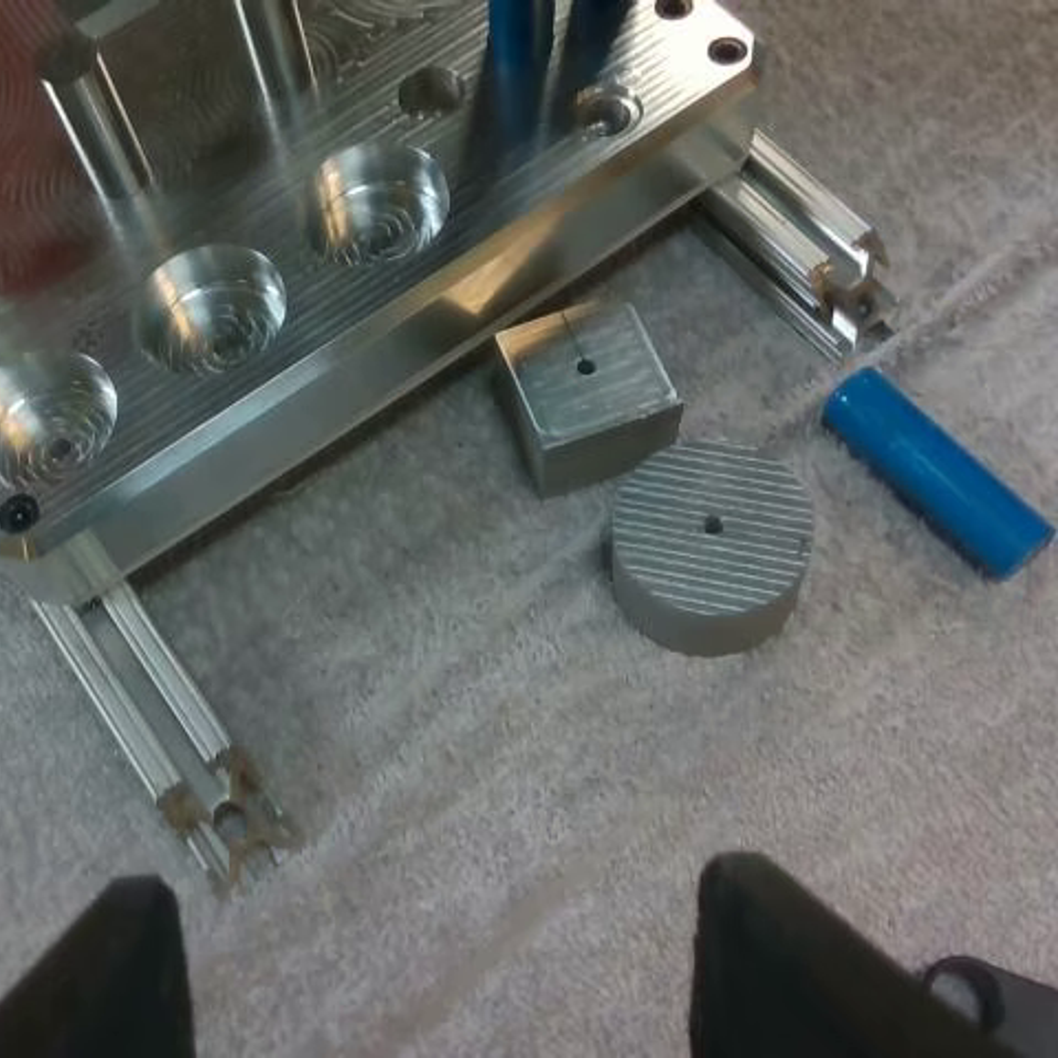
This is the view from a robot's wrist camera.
Can you tell me if the blue cylinder at 957,494 is right or left of the round ribbed disc at 713,519 in this shot?
[A] right [B] left
-> [A] right
If the blue cylinder at 957,494 stays put, which way does the metal fixture at 790,236 go to reach it, right or left?
[A] left [B] right
-> [B] right
is a 0.1 m opening between the fingers too small for the round ribbed disc at 713,519?
[A] No [B] Yes
-> [A] No
Compared with the blue cylinder at 957,494, is the square metal block at 589,395 on the right or the left in the picture?
[A] left [B] right
-> [A] left
Considering only the image's vertical axis, to reach the metal fixture at 790,236, which way does the square metal block at 589,395 need to move?
[A] up [B] down
-> [A] up
Is the square metal block at 589,395 too wide to fit between the fingers when they open to 0.02 m?
[A] No [B] Yes
-> [B] Yes
vertically in the picture, does the round ribbed disc at 713,519 go down or up to reach the metal fixture at 790,236?
[A] down [B] up
-> [B] up
